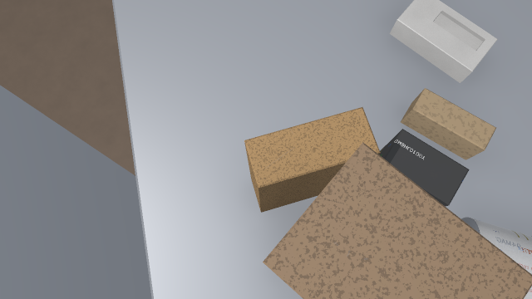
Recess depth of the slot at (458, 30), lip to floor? 0.4 centimeters
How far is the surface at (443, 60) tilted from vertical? 0°
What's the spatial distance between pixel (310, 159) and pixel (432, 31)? 18.5 centimeters
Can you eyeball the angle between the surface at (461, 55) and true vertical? 90°
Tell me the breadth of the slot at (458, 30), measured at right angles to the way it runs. 1.3 centimeters
